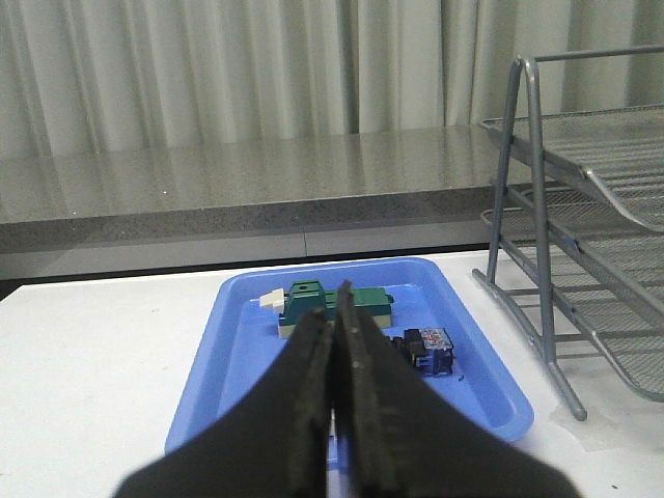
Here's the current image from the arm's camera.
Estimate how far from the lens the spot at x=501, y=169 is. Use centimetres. 52.2 cm.
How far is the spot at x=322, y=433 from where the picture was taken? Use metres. 0.088 m.
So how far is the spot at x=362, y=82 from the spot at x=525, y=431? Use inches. About 39.2 in, straight-line.
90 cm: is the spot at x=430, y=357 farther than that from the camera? no
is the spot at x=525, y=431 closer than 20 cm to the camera no
